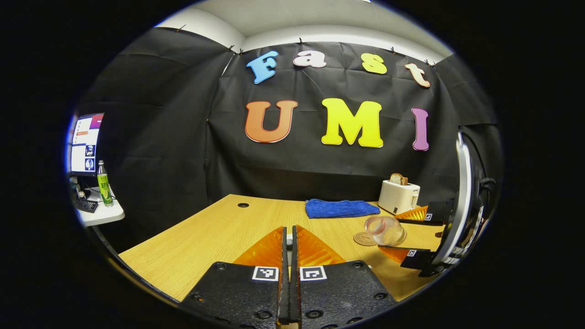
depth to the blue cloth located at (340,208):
57 centimeters
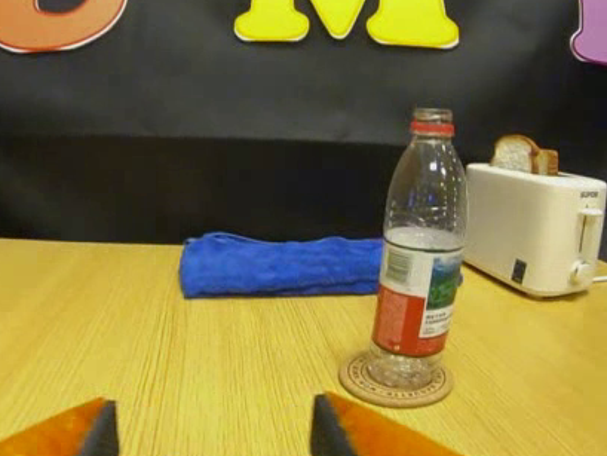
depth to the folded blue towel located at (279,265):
53 centimeters
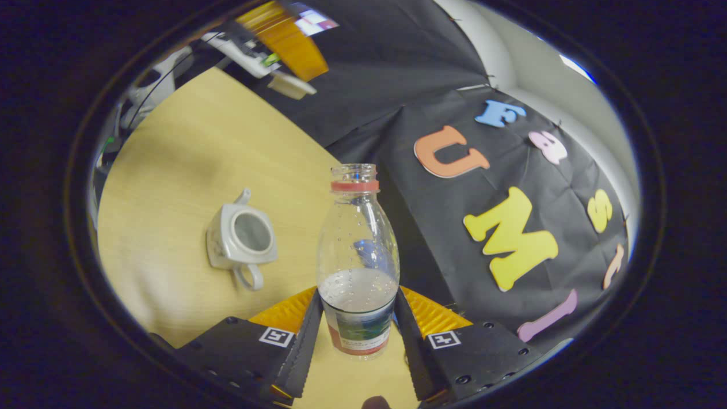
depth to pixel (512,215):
56 centimeters
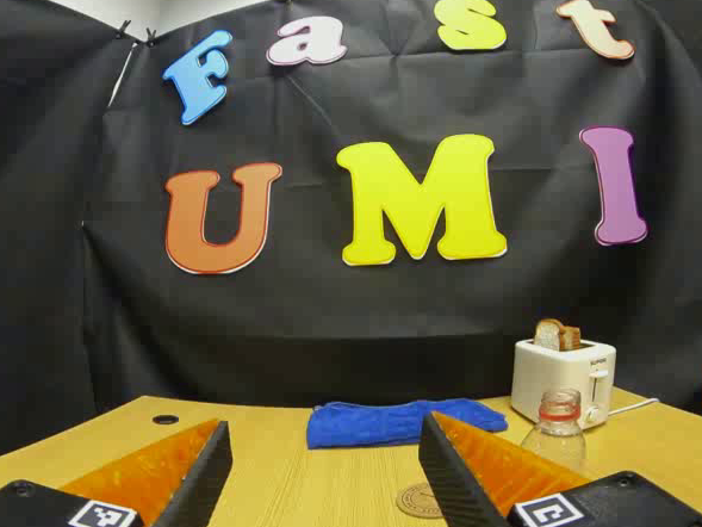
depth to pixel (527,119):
72 centimeters
